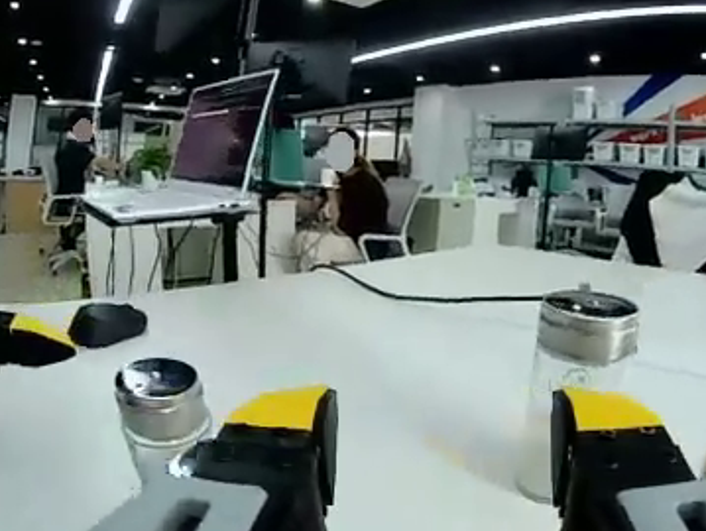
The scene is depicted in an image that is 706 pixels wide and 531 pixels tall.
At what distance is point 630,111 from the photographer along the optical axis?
4.012 metres

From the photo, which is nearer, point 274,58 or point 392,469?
point 392,469

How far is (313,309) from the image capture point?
0.562 meters

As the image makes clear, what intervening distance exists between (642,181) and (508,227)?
2.867 metres

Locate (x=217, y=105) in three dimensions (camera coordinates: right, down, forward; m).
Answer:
(-0.299, -0.320, 0.800)

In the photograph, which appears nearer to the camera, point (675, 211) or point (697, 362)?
point (697, 362)

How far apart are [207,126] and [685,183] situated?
122.2 cm

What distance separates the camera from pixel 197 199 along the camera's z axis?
2.333 ft

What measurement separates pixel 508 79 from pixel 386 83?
1753 millimetres

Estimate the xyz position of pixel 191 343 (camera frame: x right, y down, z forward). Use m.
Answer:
(-0.176, 0.086, 0.421)

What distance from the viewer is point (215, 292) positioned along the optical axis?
60.2 cm

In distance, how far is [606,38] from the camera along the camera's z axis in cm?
372.1

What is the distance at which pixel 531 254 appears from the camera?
1001 millimetres

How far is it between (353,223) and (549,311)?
215.4cm

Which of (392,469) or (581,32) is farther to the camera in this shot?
(581,32)

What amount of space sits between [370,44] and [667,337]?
5.290m

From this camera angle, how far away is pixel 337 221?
229.2cm

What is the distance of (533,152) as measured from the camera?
366.9 centimetres

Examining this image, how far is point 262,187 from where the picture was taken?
1842 millimetres

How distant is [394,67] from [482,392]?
5.735 m

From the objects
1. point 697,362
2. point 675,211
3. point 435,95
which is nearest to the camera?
point 697,362

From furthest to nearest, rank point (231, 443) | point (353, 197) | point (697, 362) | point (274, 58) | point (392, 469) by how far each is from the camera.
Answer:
1. point (353, 197)
2. point (274, 58)
3. point (697, 362)
4. point (392, 469)
5. point (231, 443)

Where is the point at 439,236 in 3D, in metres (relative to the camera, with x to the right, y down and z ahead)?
(0.736, -0.241, 3.497)
